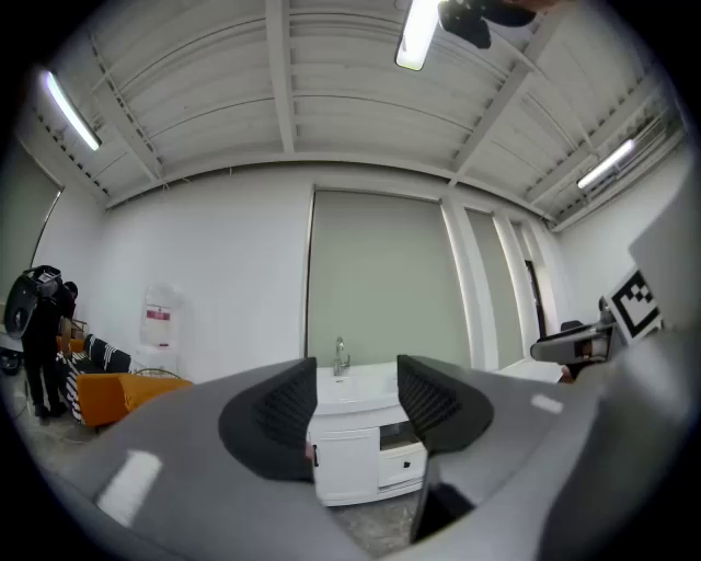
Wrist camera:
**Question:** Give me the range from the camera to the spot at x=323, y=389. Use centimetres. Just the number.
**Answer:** 76

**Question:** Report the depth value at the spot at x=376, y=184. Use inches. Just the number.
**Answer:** 65

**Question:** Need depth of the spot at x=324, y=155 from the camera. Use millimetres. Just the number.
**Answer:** 1386

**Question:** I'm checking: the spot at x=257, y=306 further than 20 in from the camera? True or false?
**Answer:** True.

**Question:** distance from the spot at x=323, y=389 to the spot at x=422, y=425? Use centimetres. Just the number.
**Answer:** 88

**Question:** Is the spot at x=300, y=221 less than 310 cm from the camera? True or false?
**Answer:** True.

